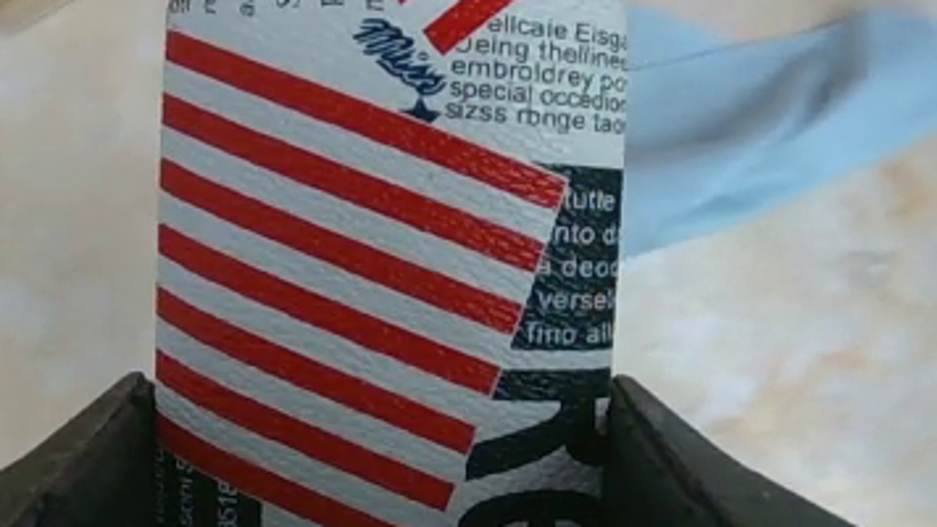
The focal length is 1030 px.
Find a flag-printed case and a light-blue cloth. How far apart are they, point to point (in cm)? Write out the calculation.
Flag-printed case: pixel (396, 48), depth ≈ 11.8 cm
Light-blue cloth: pixel (740, 127), depth ≈ 28.3 cm
Gap across the image ≈ 9.9 cm
Depth gap = 28.3 - 11.8 = 16.5 cm
Distance = sqrt(gap across the image^2 + depth gap^2) = sqrt(9.9^2 + 16.5^2) = 19.2 cm
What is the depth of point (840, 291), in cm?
29.5
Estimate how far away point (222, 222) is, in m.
0.124
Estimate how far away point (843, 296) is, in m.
0.295
